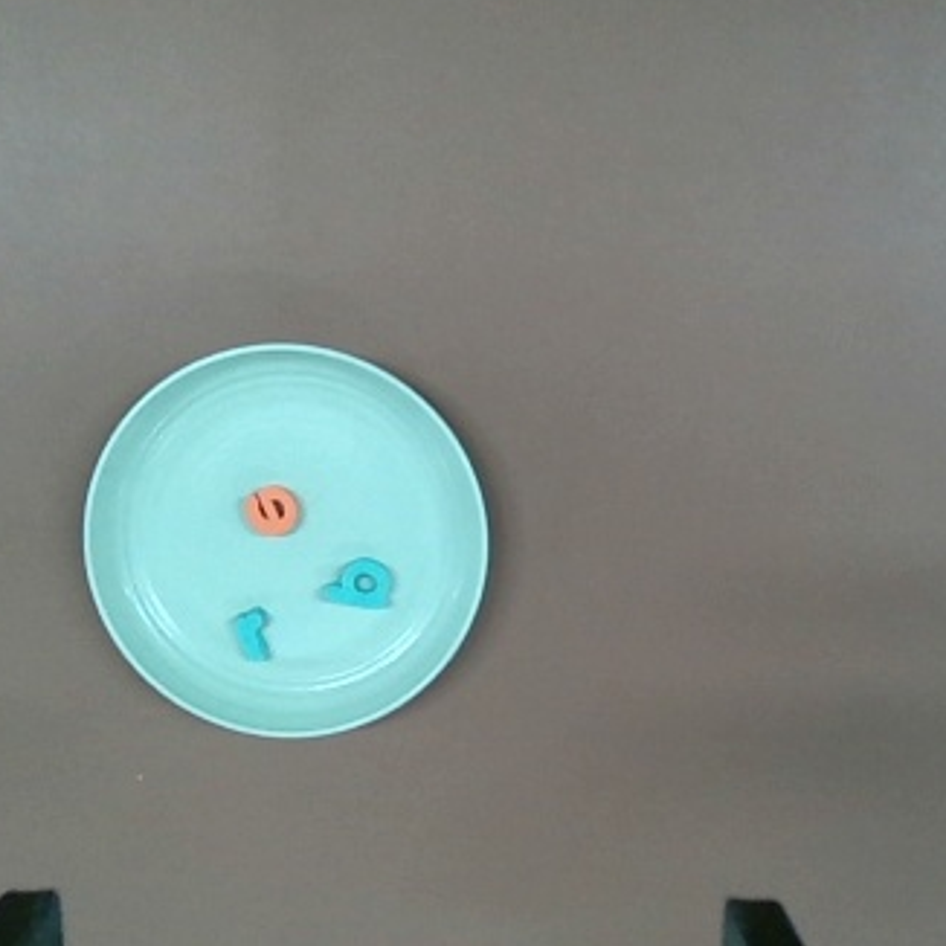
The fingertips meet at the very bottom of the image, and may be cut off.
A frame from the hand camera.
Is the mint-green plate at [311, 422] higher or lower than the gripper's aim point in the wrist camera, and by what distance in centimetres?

up 6.0

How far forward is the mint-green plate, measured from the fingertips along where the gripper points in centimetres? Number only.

40.8

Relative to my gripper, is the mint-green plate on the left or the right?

left

